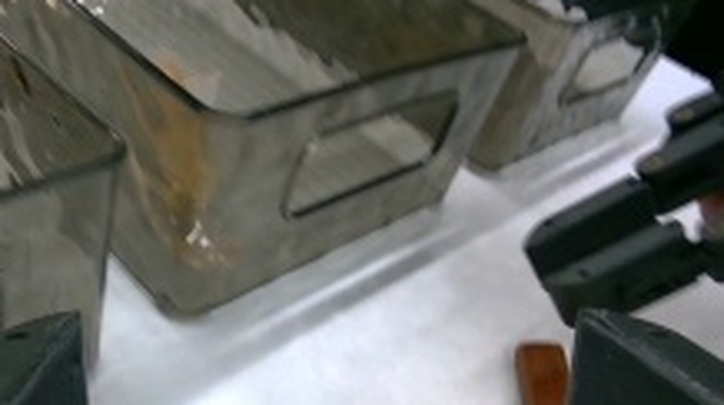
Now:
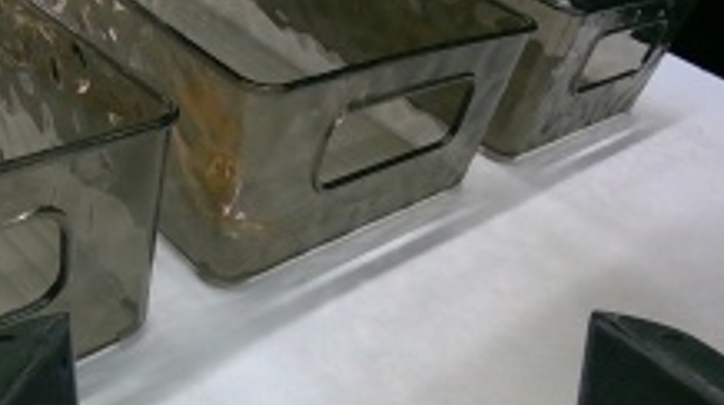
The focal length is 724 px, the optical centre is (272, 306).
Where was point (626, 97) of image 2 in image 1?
[616, 106]
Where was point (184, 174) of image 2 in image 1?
[142, 201]
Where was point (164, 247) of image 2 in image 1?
[120, 276]
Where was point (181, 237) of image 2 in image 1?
[139, 266]
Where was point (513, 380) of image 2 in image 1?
out of view
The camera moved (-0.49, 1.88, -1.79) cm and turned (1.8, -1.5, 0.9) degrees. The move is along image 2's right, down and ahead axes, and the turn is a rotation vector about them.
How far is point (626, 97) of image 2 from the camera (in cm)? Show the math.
Same point in image 1: (616, 106)
Lens distortion: small
Corrected for the turn = (616, 106) rotated by (-1.8, 1.5, -0.9) degrees = (634, 122)
Parallax in y = 122 − 97 = 25 px
Pixels from centre = 122 − 306 = -184 px
Depth = (focal length × move down − pixels from centre × move ahead) / parallax = (724 × 1.88 − (-184) × (-1.79)) / 25 = (1361.12 − 329.36) / 25 = 1031.76 / 25 = 41.3 cm
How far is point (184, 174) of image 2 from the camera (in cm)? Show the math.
Same point in image 1: (142, 201)
Lens distortion: small
Corrected for the turn = (142, 201) rotated by (-1.8, 1.5, -0.9) degrees = (161, 226)
Parallax in y = 226 − 174 = 52 px
Pixels from centre = 226 − 306 = -80 px
Depth = (focal length × move down − pixels from centre × move ahead) / parallax = (724 × 1.88 − (-80) × (-1.79)) / 52 = (1361.12 − 143.2) / 52 = 1217.92 / 52 = 23.4 cm
